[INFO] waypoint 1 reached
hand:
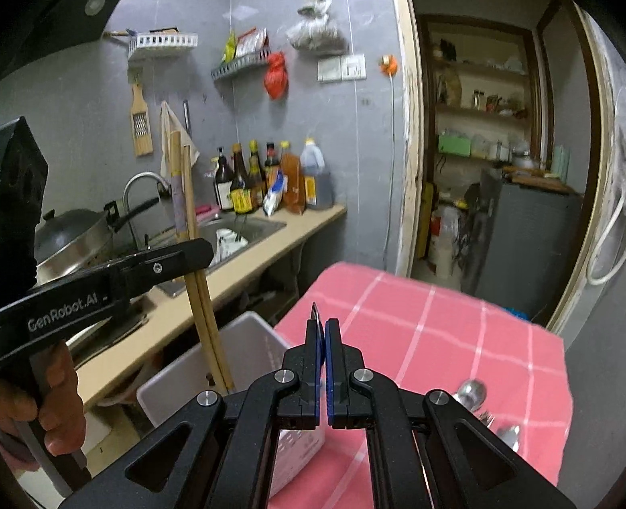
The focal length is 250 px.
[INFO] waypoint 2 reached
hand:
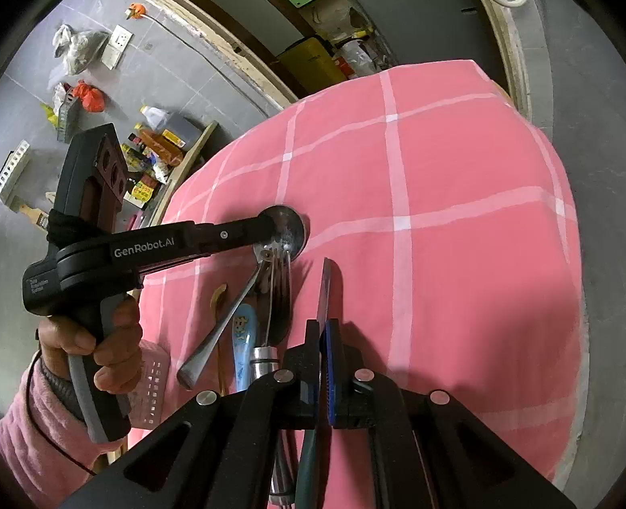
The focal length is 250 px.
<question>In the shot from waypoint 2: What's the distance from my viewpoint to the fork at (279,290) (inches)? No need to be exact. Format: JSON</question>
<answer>{"value_in": 6}</answer>
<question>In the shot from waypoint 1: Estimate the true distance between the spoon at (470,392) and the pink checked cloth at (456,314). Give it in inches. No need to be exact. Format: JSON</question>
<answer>{"value_in": 6}</answer>
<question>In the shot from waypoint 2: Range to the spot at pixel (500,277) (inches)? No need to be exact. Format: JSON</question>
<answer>{"value_in": 3}</answer>
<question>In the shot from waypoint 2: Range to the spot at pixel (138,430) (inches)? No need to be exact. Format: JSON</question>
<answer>{"value_in": 8}</answer>
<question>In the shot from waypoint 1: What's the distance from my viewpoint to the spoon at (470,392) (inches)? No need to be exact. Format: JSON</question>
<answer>{"value_in": 10}</answer>
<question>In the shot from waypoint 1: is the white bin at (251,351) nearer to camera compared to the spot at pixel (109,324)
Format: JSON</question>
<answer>{"value": true}</answer>
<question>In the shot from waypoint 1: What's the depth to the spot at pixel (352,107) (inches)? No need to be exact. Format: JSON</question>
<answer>{"value_in": 28}</answer>
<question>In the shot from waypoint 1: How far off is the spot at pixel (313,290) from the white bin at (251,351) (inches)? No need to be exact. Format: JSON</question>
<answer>{"value_in": 9}</answer>
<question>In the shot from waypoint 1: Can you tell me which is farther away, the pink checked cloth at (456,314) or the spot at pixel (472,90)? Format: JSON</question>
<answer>{"value": "spot at pixel (472,90)"}</answer>
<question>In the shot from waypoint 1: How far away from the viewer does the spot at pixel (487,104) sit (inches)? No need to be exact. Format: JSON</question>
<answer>{"value_in": 50}</answer>
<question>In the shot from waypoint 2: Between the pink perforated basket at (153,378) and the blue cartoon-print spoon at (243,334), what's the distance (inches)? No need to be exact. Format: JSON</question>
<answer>{"value_in": 7}</answer>
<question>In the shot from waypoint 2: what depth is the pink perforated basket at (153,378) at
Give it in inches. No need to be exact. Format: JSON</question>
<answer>{"value_in": 8}</answer>
